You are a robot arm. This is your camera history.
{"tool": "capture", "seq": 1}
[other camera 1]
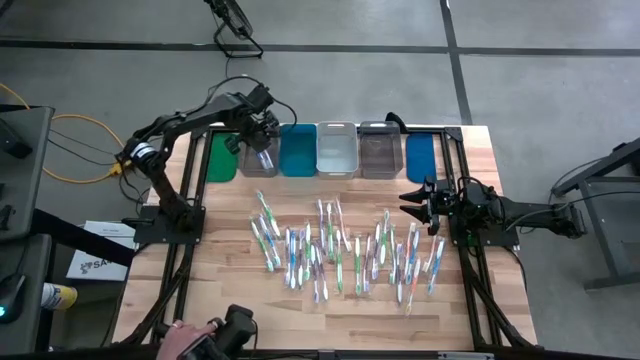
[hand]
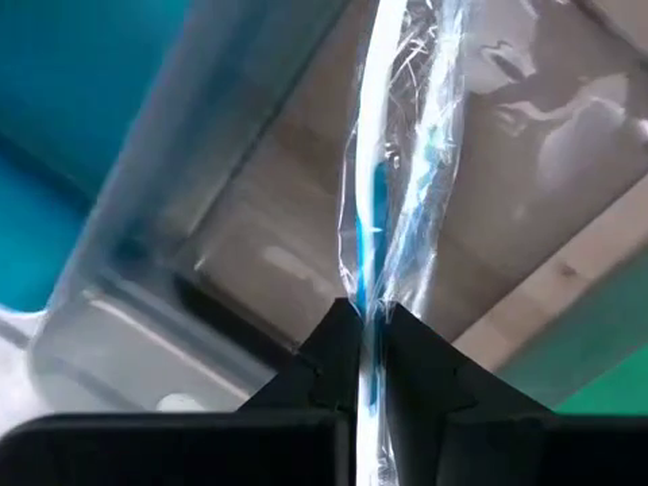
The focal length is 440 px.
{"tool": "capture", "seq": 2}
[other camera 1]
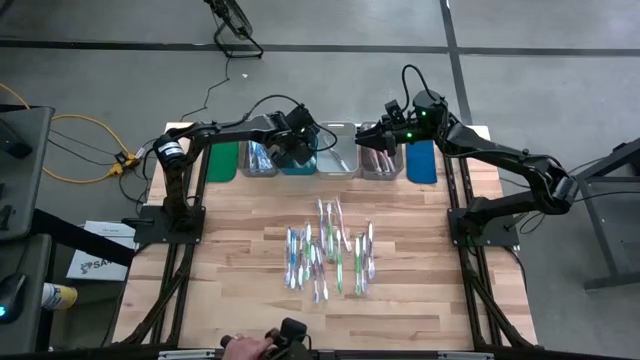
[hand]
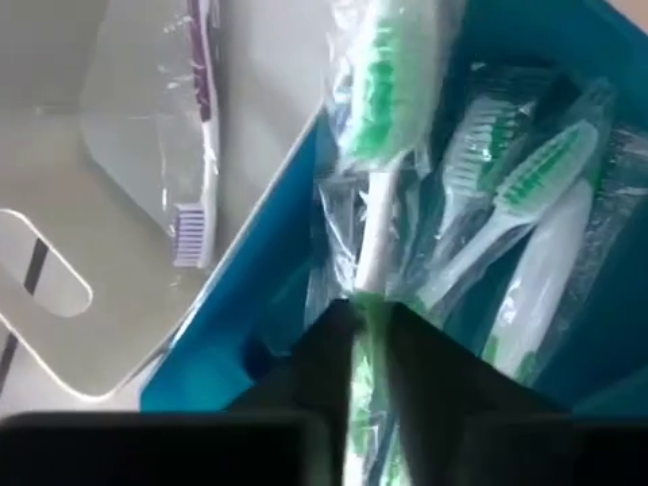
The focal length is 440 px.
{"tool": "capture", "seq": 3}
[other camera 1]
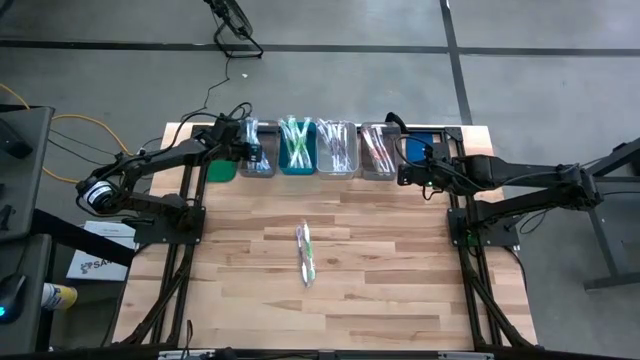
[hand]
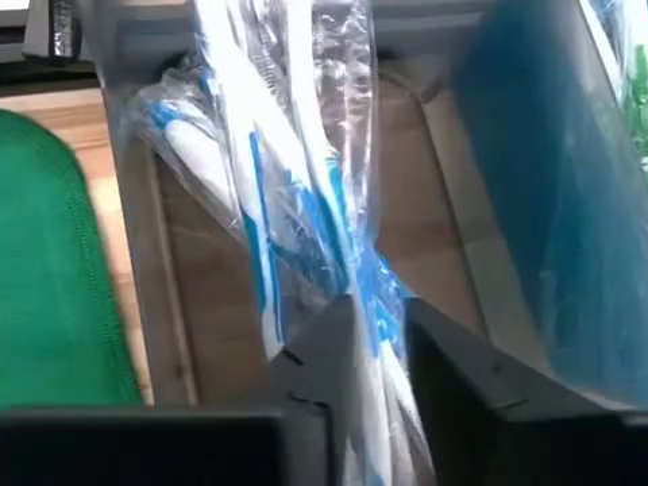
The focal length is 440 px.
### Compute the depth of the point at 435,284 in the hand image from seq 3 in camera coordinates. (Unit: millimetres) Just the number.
188

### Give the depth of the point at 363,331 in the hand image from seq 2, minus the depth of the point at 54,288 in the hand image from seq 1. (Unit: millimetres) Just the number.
-62

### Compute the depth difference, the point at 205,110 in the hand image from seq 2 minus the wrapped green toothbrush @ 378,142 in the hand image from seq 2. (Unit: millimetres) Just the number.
92

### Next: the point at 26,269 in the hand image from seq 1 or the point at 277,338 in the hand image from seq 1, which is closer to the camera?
point at 26,269 in the hand image from seq 1

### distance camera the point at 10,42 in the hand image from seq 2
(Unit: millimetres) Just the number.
176

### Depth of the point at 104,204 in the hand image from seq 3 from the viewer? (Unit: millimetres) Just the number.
162

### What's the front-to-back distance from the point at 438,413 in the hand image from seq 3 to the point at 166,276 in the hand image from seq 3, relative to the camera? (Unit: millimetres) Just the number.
89

